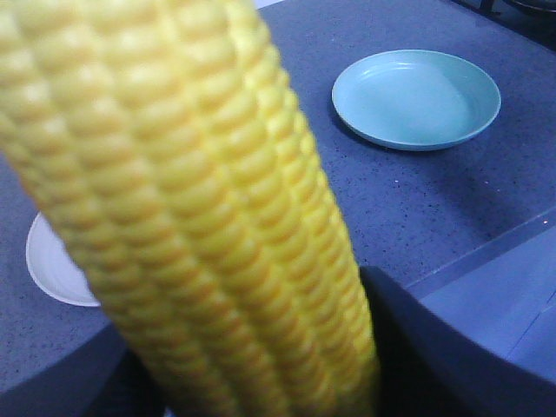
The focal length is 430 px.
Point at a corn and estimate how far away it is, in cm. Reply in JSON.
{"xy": [155, 134], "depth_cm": 6.0}
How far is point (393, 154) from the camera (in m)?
0.507
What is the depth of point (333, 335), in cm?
8.4
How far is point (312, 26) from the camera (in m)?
0.746
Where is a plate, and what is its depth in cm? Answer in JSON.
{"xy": [406, 99], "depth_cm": 56.4}
